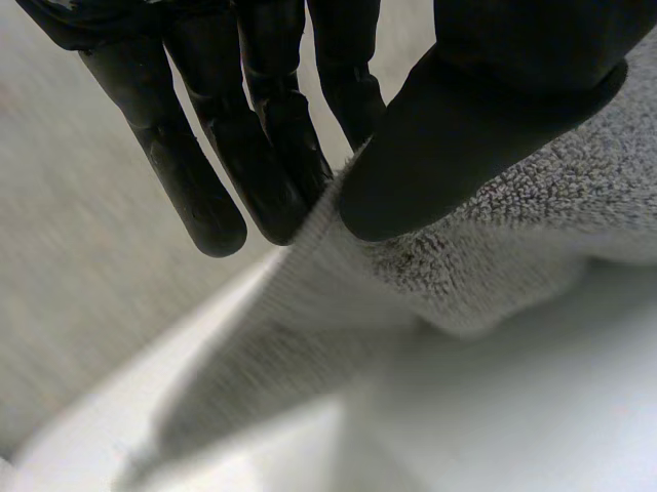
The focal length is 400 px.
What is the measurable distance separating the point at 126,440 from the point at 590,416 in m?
0.48

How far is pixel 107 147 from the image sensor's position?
0.58m

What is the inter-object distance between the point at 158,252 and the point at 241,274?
0.14 metres

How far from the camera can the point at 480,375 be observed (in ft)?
0.97

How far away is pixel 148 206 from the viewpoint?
61.8cm

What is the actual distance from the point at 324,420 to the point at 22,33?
0.60m

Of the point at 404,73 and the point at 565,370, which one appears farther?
the point at 404,73

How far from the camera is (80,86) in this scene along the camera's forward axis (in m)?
0.55

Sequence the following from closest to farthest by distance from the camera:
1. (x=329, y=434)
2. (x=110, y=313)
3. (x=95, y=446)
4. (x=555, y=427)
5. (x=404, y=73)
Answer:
(x=555, y=427)
(x=329, y=434)
(x=95, y=446)
(x=110, y=313)
(x=404, y=73)

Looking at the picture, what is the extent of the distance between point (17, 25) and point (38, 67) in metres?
0.05

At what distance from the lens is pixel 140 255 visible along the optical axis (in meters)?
0.62

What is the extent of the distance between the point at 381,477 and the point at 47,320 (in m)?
0.54

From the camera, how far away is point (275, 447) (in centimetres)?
34.1

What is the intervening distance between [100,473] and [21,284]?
288mm

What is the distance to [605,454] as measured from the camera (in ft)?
0.71

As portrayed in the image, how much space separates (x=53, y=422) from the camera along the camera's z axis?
1.973ft

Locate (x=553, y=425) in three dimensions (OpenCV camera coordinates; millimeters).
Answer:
(136, 107, 242)

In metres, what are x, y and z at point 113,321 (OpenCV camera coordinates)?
(-0.334, 0.111, 0.619)

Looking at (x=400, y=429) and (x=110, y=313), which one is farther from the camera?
(x=110, y=313)

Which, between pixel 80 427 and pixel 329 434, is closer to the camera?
pixel 329 434

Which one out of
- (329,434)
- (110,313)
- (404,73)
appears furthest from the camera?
(404,73)

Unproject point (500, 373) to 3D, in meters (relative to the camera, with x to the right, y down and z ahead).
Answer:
(0.123, 0.089, 0.288)

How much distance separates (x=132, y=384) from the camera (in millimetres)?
584
